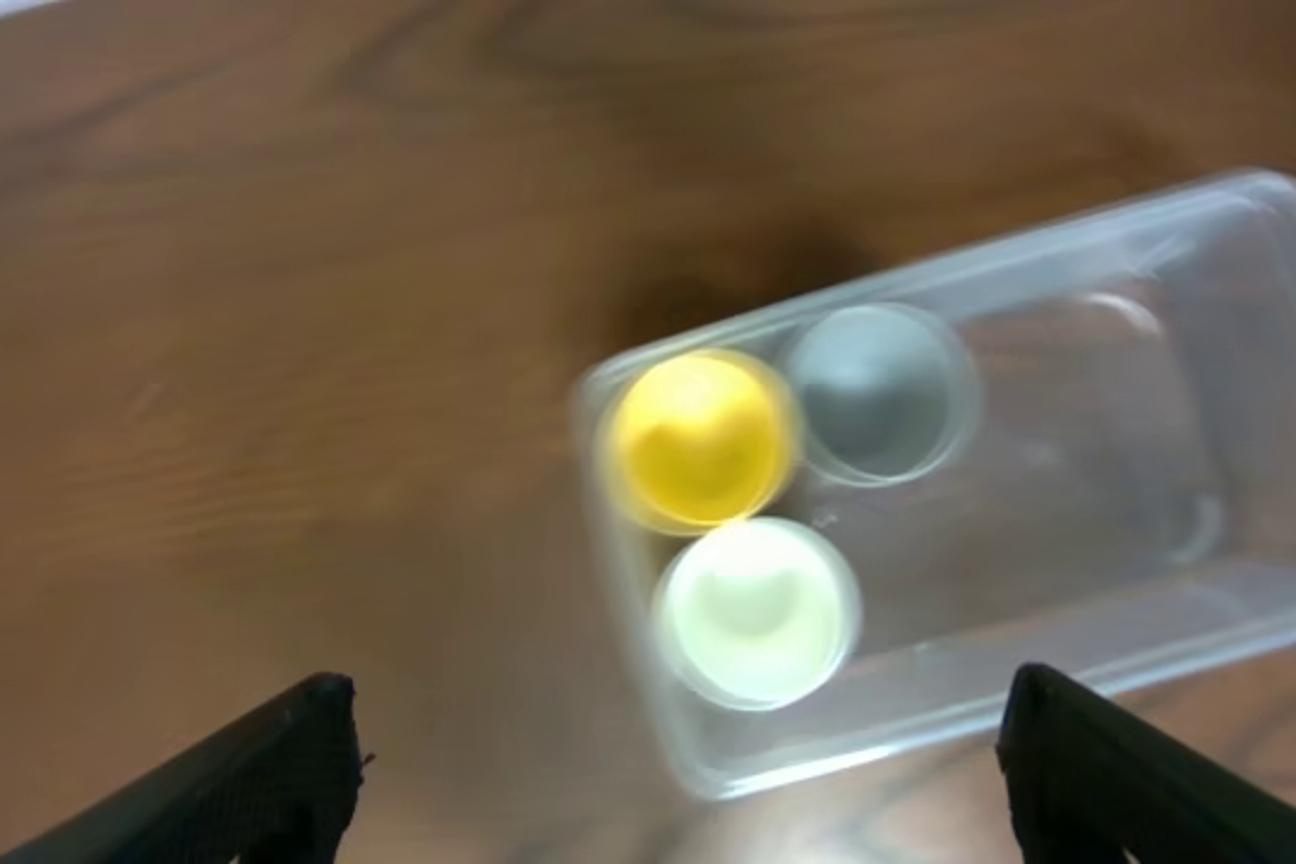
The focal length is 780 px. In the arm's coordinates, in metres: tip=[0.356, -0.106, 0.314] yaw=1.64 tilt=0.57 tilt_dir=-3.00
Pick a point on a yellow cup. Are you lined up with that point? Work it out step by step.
Yellow cup: pixel (702, 421)
Going straight down, the gripper lands at: (683, 579)
Error right in the image: about 0.008 m
Error up in the image: about 0.070 m
Image right, in the arm's axes = (cos(yaw), sin(yaw)) = (cos(1.64), sin(1.64)) = (-0.069, 0.998)
Image up, in the arm's axes = (-sin(yaw), cos(yaw)) = (-0.998, -0.069)
Move = error right * image right + error up * image up = 0.008 * (-0.069, 0.998) + 0.070 * (-0.998, -0.069) = (-0.070, 0.003) m
New position = tip + move = (0.356, -0.106) + (-0.070, 0.003) = (0.286, -0.103) m
Distance to move = sqrt((-0.070)^2 + 0.003^2) = 0.070 m
Lined up (within 0.02 m)? 0.070 >= 0.02, so no
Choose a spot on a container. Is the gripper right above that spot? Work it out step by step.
Container: pixel (1167, 524)
Going straight down, the gripper lands at: (683, 579)
Error right in the image: about 0.254 m
Error up in the image: about 0.026 m
Image right, in the arm's axes = (cos(yaw), sin(yaw)) = (cos(1.64), sin(1.64)) = (-0.069, 0.998)
Image up, in the arm's axes = (-sin(yaw), cos(yaw)) = (-0.998, -0.069)
Move = error right * image right + error up * image up = 0.254 * (-0.069, 0.998) + 0.026 * (-0.998, -0.069) = (-0.043, 0.252) m
New position = tip + move = (0.356, -0.106) + (-0.043, 0.252) = (0.313, 0.146) m
Distance to move = sqrt((-0.043)^2 + 0.252^2) = 0.256 m
Lined up (within 0.02 m)? 0.256 >= 0.02, so no
